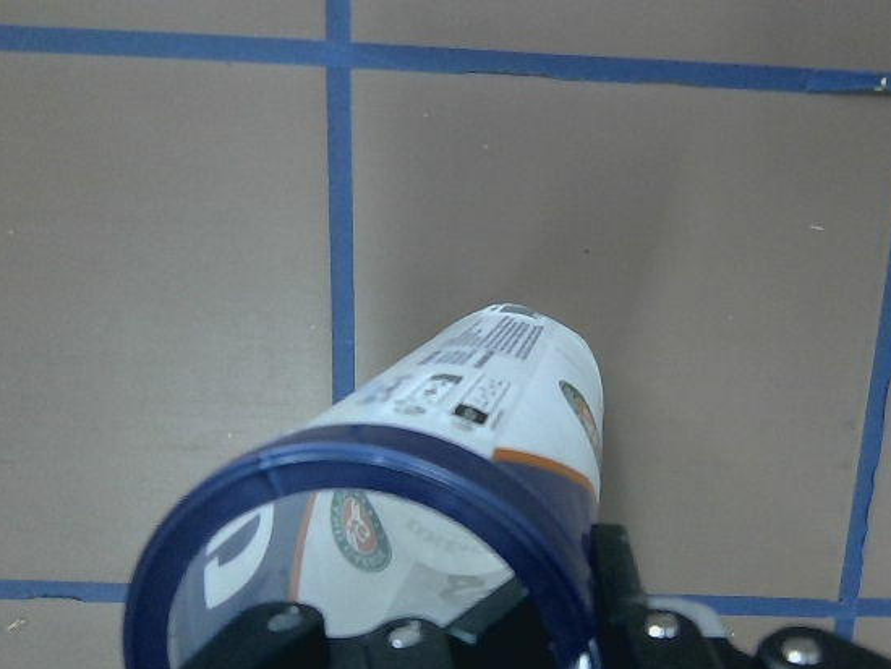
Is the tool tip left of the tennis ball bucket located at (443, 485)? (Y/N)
N
